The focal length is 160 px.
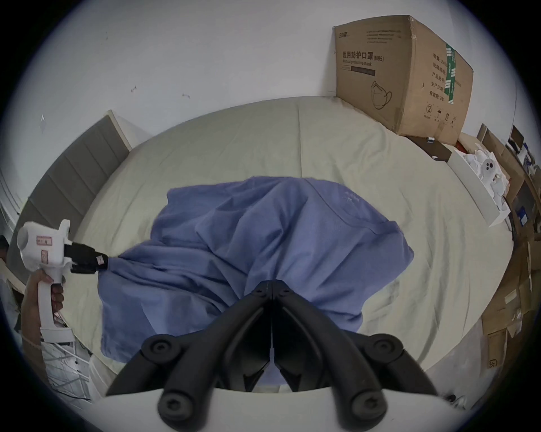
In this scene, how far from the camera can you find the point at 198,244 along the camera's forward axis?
224 millimetres

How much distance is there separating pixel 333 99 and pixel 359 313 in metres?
0.996

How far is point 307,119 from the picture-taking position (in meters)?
0.500

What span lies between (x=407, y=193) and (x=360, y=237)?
19.3 centimetres

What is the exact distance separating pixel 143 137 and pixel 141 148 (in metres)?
0.214

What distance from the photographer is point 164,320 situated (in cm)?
15.0

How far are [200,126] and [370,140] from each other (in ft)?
2.366

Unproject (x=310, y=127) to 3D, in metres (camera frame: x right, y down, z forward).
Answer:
(0.129, -0.285, 0.453)

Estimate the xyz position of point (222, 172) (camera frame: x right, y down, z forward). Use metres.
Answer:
(-0.113, -0.104, 0.359)

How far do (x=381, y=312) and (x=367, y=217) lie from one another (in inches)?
5.39

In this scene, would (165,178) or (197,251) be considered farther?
(165,178)

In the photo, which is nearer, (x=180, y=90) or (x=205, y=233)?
(x=205, y=233)

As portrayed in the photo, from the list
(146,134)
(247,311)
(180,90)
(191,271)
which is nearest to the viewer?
(247,311)

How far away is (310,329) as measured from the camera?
0.056 m

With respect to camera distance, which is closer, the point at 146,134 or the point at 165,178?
the point at 165,178

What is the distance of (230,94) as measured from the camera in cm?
74.4

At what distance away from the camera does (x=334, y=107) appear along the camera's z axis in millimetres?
594

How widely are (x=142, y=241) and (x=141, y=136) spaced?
1049 millimetres

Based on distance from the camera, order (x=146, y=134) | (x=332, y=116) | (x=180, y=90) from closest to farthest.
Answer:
1. (x=332, y=116)
2. (x=180, y=90)
3. (x=146, y=134)

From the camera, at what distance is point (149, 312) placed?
0.156 m

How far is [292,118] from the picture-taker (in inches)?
20.47

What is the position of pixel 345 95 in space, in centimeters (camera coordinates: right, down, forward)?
(42.7, -69.2, 67.6)

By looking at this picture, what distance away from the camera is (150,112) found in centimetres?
70.3
